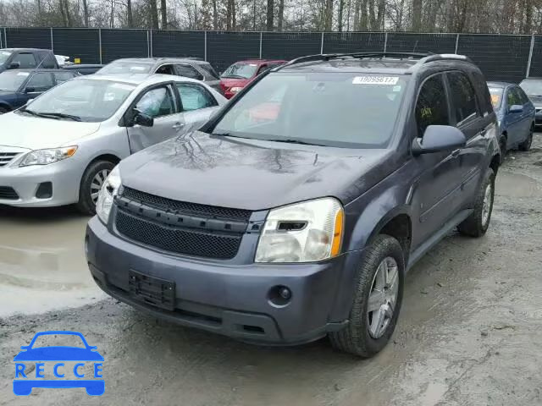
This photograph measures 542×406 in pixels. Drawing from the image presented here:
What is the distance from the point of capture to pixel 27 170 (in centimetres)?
562

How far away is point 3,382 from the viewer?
3123 millimetres

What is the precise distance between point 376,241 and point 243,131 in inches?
59.0

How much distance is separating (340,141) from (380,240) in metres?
0.87

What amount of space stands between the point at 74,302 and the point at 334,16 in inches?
1176

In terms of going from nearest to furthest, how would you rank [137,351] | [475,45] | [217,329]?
[217,329] < [137,351] < [475,45]

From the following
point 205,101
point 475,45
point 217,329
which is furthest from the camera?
point 475,45

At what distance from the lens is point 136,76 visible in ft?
24.5

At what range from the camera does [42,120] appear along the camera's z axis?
6.42 metres

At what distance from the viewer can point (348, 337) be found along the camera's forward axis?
10.5ft

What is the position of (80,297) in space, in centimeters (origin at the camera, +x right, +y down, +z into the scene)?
(-145, 72, 423)

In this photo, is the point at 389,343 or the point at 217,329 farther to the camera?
the point at 389,343

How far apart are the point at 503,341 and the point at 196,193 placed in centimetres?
231

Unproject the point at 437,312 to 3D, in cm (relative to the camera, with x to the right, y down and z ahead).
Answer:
(125, 82, 417)

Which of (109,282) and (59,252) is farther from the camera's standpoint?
(59,252)

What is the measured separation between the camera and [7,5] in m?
43.4

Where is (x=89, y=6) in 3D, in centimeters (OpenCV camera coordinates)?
(-1340, -1452, 4103)

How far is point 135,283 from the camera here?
3109 millimetres

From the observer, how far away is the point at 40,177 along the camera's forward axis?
18.5ft

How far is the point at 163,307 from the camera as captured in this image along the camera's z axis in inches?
120

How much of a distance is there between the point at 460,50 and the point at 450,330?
19374 millimetres

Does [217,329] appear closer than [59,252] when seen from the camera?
Yes

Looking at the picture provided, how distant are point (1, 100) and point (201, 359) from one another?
9.43 metres
